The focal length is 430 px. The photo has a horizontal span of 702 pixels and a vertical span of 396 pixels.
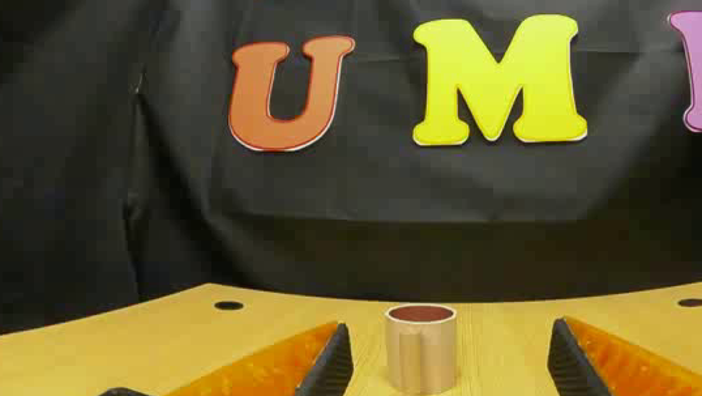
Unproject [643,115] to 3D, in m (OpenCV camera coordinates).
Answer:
(0.551, -0.171, 0.637)

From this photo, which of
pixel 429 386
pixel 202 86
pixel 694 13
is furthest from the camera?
pixel 202 86

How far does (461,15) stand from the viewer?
0.769 meters

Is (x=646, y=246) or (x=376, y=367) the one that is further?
(x=646, y=246)

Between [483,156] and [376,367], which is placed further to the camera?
[483,156]

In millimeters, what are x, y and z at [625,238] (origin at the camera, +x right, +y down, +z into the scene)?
(518, 104, 676)

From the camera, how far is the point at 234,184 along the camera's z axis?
91.1cm

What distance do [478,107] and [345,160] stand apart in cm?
29.0

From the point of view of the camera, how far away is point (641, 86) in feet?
2.091

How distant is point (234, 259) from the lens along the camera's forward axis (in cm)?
91.7

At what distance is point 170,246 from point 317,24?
67.1 centimetres

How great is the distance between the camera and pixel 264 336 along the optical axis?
54.6cm

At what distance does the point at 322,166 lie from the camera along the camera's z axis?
0.857 m

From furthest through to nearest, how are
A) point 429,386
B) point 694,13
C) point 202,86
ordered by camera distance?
1. point 202,86
2. point 694,13
3. point 429,386

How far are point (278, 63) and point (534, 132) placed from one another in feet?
1.915

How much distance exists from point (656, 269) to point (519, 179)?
361mm

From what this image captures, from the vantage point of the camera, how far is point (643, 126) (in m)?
0.638

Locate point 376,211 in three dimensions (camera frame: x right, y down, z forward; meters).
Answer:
(0.049, 0.029, 0.822)

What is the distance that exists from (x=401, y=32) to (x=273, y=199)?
1.585 ft

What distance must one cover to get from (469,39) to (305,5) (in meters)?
0.406

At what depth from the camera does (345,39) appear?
0.854 m

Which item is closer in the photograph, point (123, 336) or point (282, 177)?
point (123, 336)

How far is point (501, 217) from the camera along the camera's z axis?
0.748m
